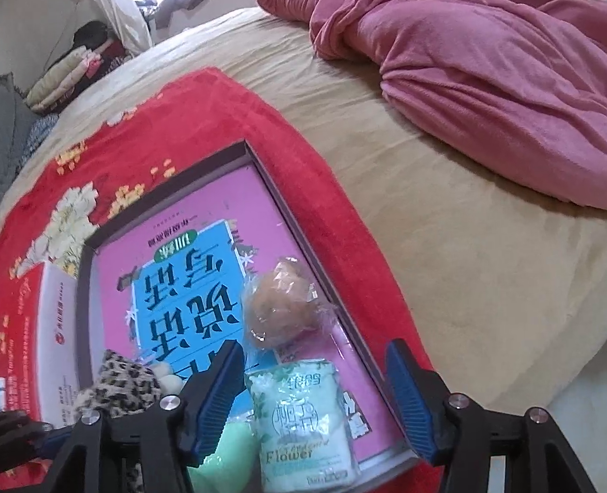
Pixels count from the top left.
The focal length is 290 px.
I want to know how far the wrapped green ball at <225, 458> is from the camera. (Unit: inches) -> 4.7 inches
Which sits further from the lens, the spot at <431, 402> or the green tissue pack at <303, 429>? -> the green tissue pack at <303, 429>
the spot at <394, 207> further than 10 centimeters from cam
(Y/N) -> Y
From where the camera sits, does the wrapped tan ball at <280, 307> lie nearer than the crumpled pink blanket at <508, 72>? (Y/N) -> Y
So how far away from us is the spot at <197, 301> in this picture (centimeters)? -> 22.0 centimeters
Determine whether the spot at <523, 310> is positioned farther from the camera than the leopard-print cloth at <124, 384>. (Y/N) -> Y
